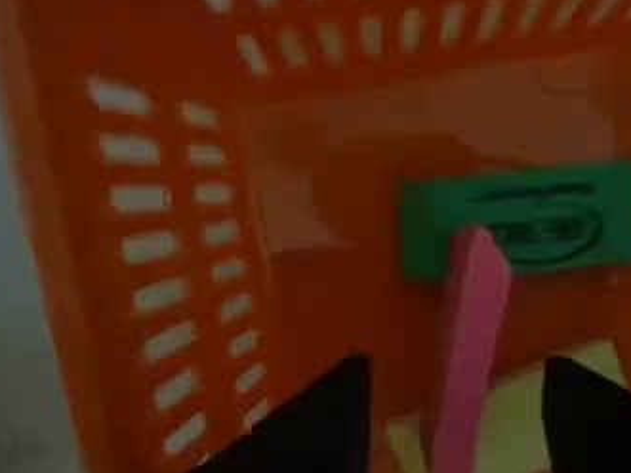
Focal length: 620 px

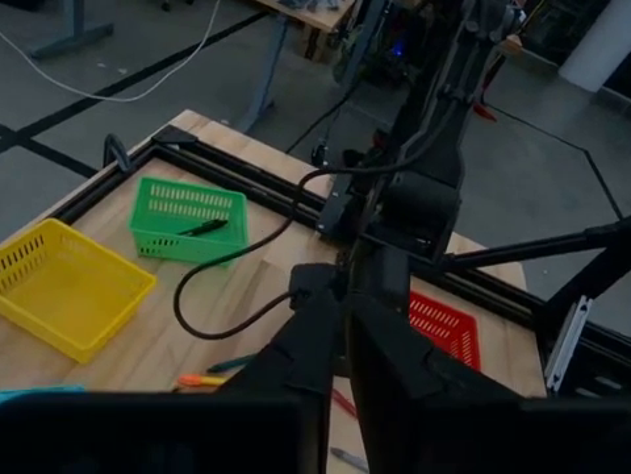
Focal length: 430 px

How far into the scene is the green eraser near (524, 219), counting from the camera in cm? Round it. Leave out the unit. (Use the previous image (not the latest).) 12
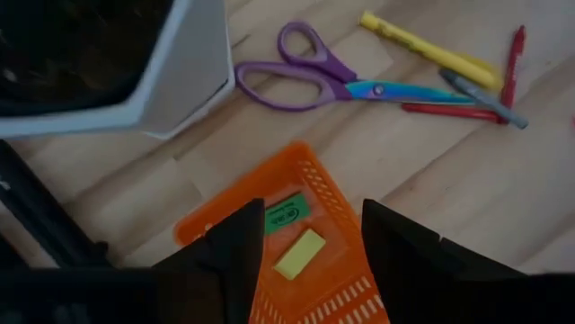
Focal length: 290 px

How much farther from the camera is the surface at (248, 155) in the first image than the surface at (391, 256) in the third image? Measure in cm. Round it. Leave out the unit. 5
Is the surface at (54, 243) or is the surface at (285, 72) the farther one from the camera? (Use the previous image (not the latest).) surface at (285, 72)
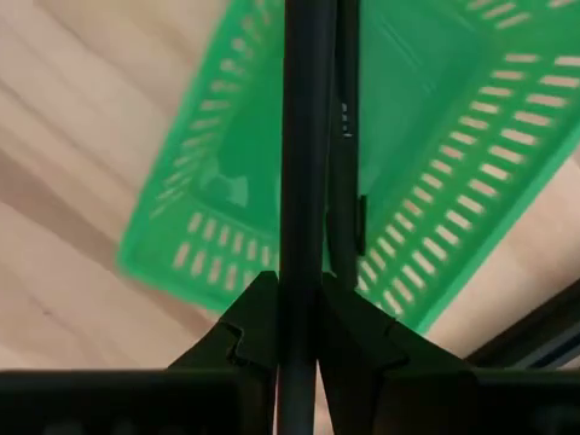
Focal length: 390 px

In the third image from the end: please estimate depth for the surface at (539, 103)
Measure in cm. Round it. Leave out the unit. 513
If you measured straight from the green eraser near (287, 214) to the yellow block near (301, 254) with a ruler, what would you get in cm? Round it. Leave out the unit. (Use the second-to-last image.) 4
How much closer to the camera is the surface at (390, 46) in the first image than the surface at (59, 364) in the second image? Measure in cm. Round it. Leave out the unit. 32
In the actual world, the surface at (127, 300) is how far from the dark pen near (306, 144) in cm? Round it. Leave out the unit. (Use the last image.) 16
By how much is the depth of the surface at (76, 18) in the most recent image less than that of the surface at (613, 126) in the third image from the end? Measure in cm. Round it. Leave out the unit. 521
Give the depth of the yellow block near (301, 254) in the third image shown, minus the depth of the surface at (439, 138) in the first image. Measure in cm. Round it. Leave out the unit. 13
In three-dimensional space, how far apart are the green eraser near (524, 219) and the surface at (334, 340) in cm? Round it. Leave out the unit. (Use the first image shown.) 5
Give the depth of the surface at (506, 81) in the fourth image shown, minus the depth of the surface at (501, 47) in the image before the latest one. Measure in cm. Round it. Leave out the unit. -10
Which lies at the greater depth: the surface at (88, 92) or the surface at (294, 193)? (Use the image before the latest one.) surface at (294, 193)
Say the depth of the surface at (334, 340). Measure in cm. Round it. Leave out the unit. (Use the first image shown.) 13
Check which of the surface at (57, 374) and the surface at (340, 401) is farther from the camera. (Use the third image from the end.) surface at (340, 401)
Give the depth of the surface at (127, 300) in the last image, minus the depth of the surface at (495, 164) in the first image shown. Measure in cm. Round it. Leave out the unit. 7
